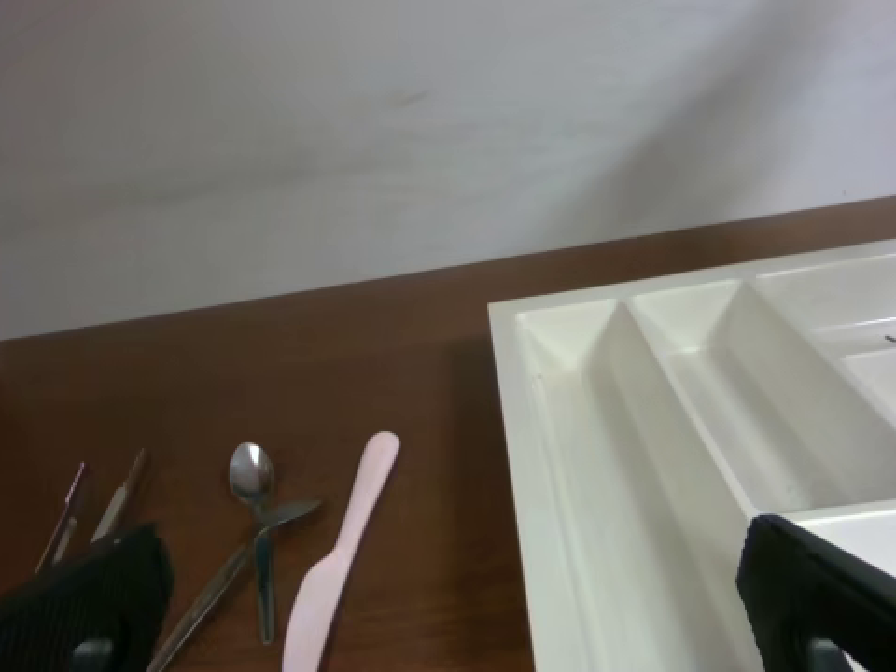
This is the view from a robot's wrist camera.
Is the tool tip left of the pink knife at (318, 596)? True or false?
False
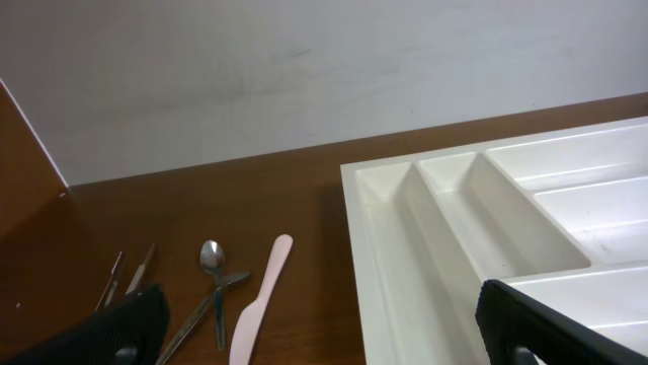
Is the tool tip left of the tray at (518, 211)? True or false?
True
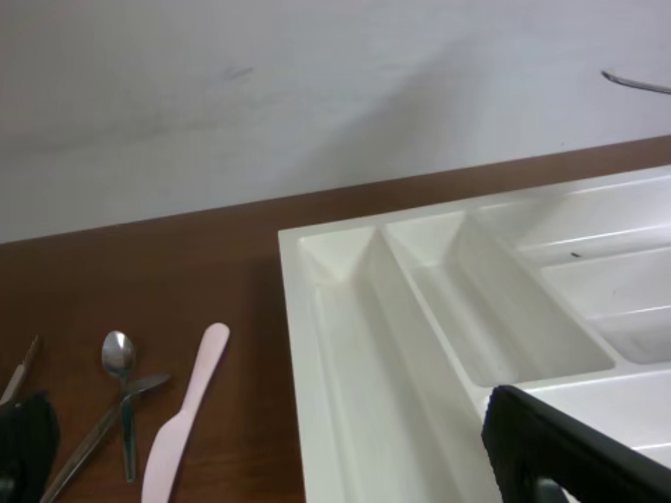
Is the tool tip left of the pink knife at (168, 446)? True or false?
False
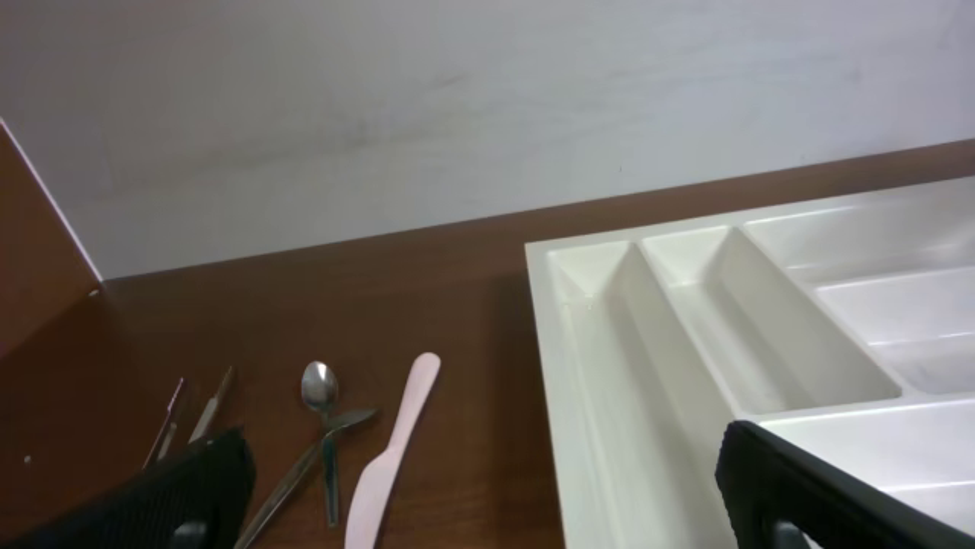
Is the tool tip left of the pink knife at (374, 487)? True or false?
False
